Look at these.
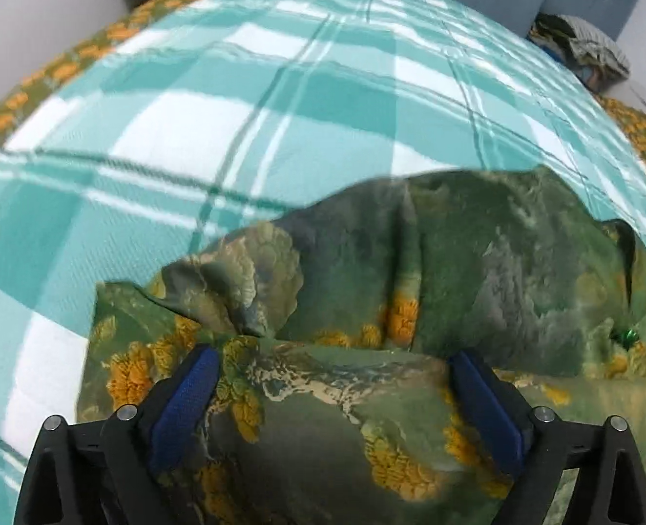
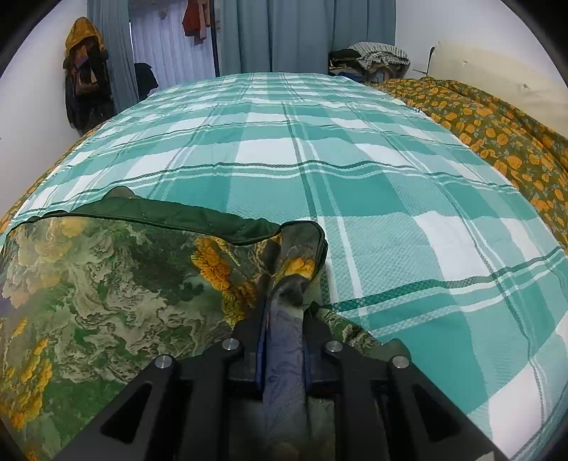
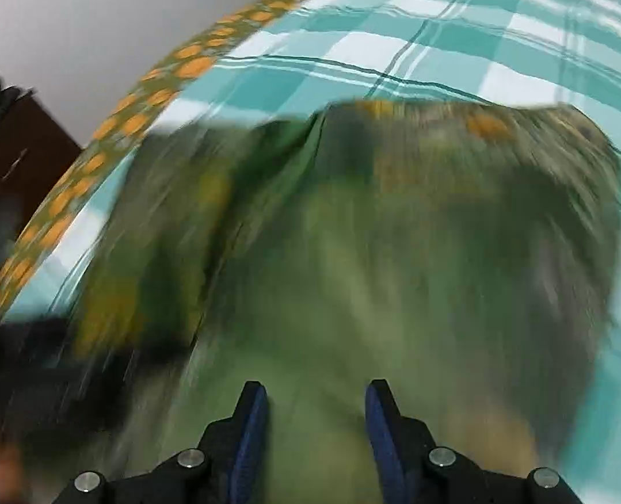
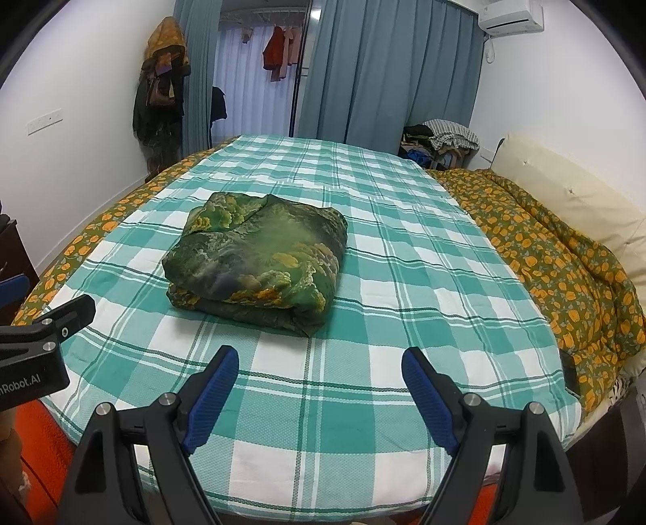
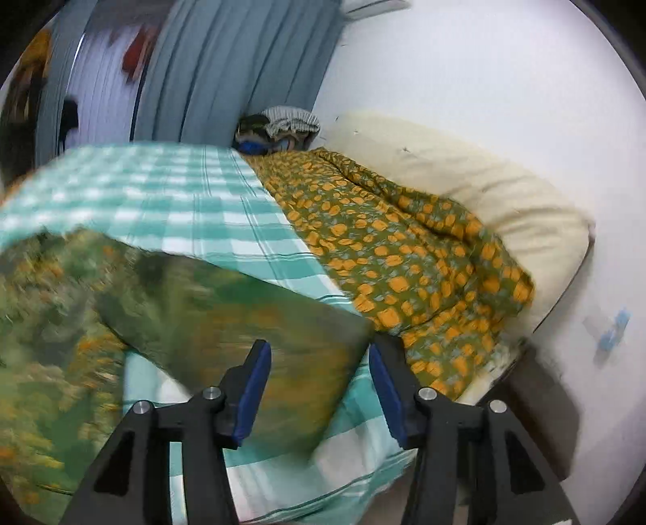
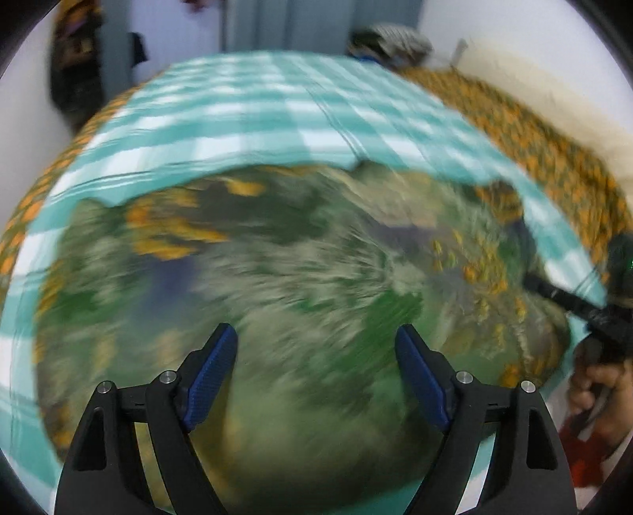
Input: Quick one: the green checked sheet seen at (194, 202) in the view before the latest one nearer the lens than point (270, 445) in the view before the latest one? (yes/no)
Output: no
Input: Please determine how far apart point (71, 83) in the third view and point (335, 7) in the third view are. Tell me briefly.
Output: approx 1.500 m
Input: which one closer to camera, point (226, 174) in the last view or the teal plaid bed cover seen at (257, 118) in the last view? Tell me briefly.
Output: Point (226, 174) in the last view is closer.
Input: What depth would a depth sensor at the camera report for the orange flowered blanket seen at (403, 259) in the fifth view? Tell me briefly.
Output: Depth: 0.677 m.
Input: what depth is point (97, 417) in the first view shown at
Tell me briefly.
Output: 0.069 m or so.
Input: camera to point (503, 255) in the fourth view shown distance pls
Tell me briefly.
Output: I'd estimate 0.740 m.
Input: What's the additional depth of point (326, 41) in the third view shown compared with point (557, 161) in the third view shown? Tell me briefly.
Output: Point (326, 41) in the third view shown sits 0.180 m further back.
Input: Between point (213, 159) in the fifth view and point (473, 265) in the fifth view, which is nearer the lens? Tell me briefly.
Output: Point (473, 265) in the fifth view is nearer the lens.
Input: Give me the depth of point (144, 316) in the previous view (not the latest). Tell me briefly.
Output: Maybe 0.307 m.
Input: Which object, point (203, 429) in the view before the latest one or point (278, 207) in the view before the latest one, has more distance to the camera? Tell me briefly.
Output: The more distant is point (278, 207) in the view before the latest one.
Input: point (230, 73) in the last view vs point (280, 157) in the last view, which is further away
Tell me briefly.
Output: Point (230, 73) in the last view sits farther back.
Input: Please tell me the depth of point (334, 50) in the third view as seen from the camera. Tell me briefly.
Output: Around 0.336 m.
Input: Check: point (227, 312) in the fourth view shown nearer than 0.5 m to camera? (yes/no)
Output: yes
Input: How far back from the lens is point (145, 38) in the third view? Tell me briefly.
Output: The camera is 1.484 m from point (145, 38) in the third view.
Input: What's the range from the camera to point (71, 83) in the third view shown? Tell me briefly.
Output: About 1.250 m from the camera.
